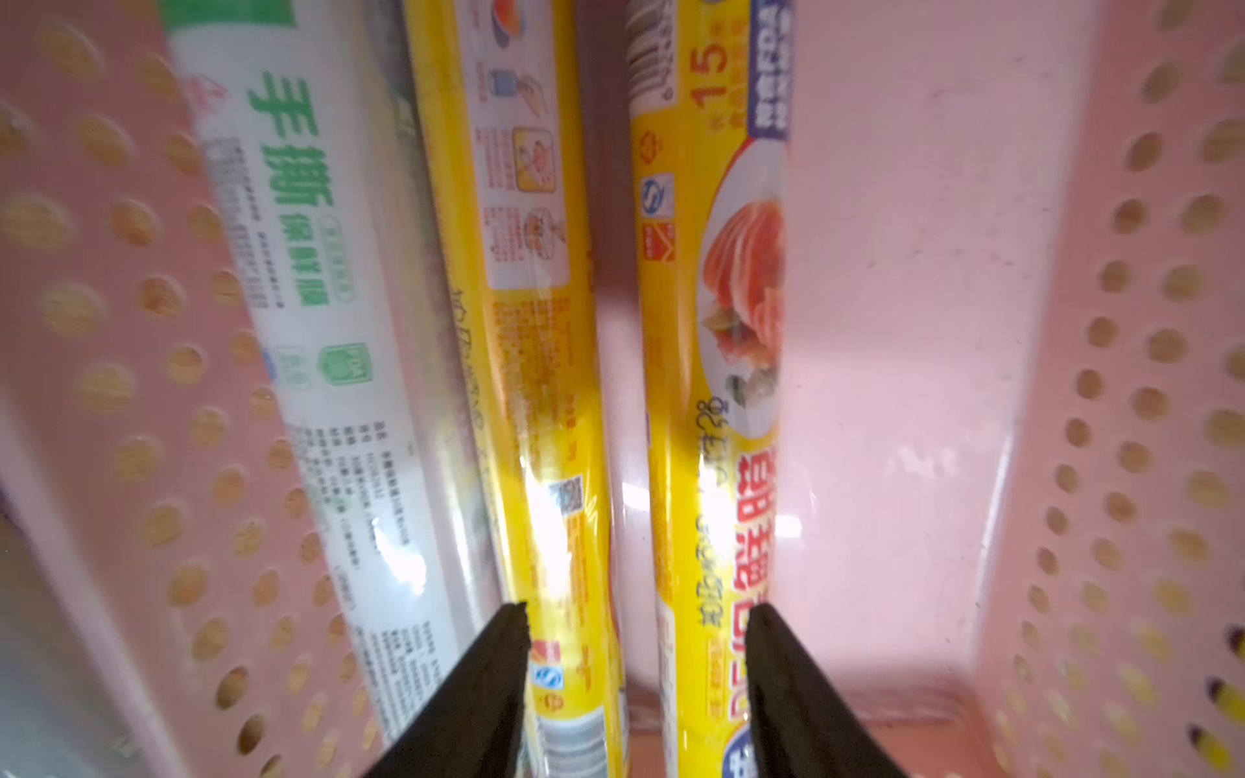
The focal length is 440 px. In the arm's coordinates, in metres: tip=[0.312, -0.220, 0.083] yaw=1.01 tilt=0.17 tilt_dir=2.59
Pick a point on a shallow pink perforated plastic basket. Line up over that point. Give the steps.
Shallow pink perforated plastic basket: pixel (1013, 520)
Spot straight below the gripper: (627, 463)
Gap right in the image ≈ 0.144 m
Gap up in the image ≈ -0.018 m
Image right, in the arm's axes = (cos(yaw), sin(yaw)) = (cos(1.01), sin(1.01)) = (0.532, 0.847)
Image up, in the arm's axes = (-sin(yaw), cos(yaw)) = (-0.847, 0.532)
Move = gap right × image right + gap up × image up = 0.144 × (0.532, 0.847) + (-0.018) × (-0.847, 0.532) = (0.092, 0.112) m
Target = tip + move = (0.312, -0.220) + (0.092, 0.112) = (0.404, -0.108) m
Length of the move = √(0.092² + 0.112²) = 0.145 m
Lined up to begin with (within 0.02 m)? 0.145 ≥ 0.02, so no
